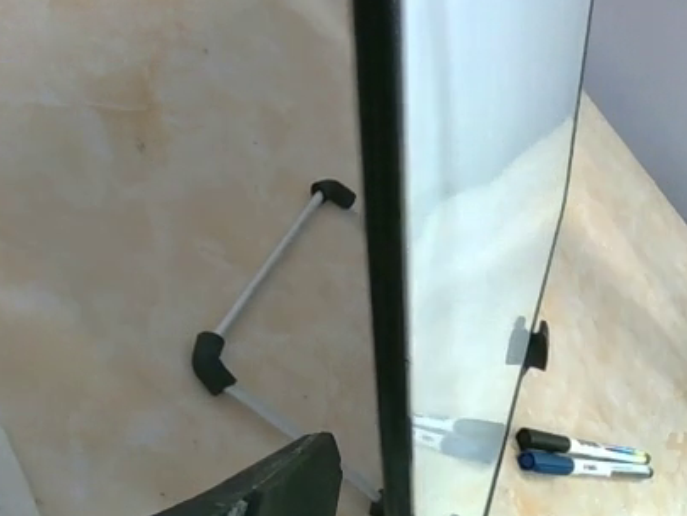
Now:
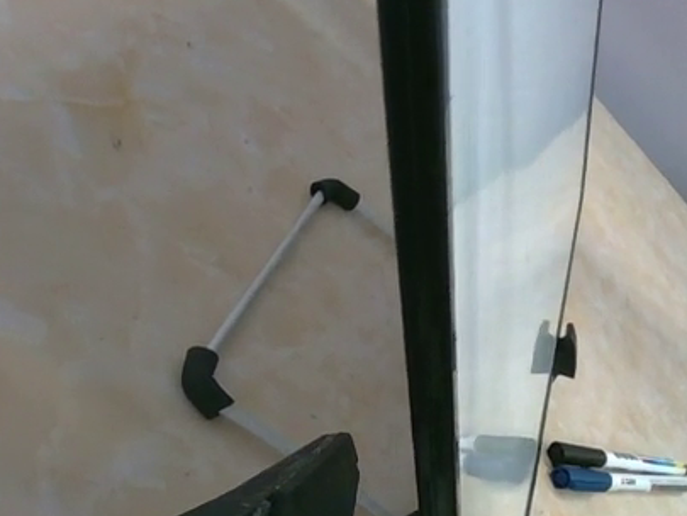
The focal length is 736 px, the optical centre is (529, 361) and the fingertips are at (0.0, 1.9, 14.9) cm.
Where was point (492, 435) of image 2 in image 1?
[469, 419]
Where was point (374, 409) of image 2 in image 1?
[359, 392]
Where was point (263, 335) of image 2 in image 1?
[264, 322]
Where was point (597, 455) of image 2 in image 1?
[562, 442]
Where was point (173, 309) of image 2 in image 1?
[187, 298]
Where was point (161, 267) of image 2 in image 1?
[177, 259]
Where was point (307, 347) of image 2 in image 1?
[303, 334]
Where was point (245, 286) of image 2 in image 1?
[249, 277]
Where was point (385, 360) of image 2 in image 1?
[369, 348]
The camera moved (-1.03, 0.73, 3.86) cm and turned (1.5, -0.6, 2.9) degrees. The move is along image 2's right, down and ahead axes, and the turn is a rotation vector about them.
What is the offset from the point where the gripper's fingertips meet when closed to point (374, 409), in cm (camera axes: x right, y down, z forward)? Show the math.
In image 1: (359, 392)
Lens distortion: small, but the shift is too small to rely on once the turn is undone
Depth by eye: about 31.4 cm
Right of the camera = (x - centre x) * depth / focal length = (374 - 529) * 31.4 / 736 = -6.6 cm
Down from the camera = (y - centre y) * depth / focal length = (409 - 361) * 31.4 / 736 = 2.0 cm
From the fingertips = (right, down, depth) - fingertips = (-6.6, 2.0, 31.4) - (0.0, 1.9, 14.9) = (-6.6, 0.1, 16.5) cm
Between the fingers? no
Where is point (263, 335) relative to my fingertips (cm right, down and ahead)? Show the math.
In image 1: (264, 322)
Lens distortion: small
Corrected for the turn = (264, 322) rotated by (-1.5, 0.6, -2.9) degrees = (272, 355)
Disparity in y = 355 - 335 = 20 px
Pixels from centre = 355 - 361 = -6 px
Depth = (focal length * move down - pixels from centre * move ahead) / disparity = (736 * 0.73 - (-6) * 3.86) / 20 = (537.28 - (-23.16)) / 20 = 560.44 / 20 = 28.0 cm
Right of the camera = (x - centre x) * depth / focal length = (263 - 529) * 28.0 / 736 = -10.1 cm
Down from the camera = (y - centre y) * depth / focal length = (335 - 361) * 28.0 / 736 = -1.0 cm
From the fingertips = (right, down, depth) - fingertips = (-10.1, -1.0, 28.0) - (0.0, 1.9, 14.9) = (-10.1, -2.9, 13.1) cm
Between the fingers? no
